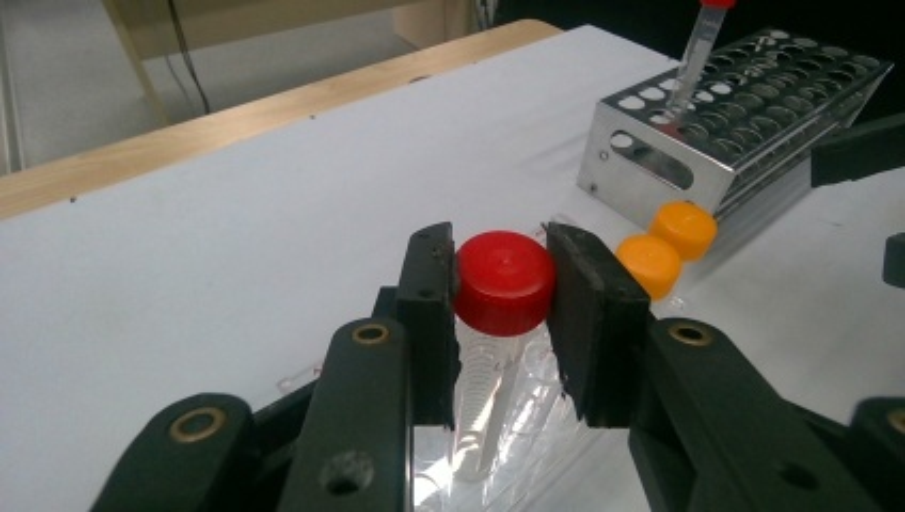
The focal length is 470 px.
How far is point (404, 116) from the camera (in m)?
0.440
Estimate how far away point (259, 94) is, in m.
1.872
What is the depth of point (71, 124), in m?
1.672
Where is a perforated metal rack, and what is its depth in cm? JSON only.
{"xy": [786, 86], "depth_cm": 34.0}
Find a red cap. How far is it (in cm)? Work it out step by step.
Pixel: (506, 274)
Opposite edges: (460, 281), (554, 286)
Size in pixels = √((554 − 460)² + (286 − 281)²) = 94 px
Real size ≈ 2.0 cm
Depth = focal length × real size / size in pixels = 470 × 2.0 / 94 = 10.0 cm
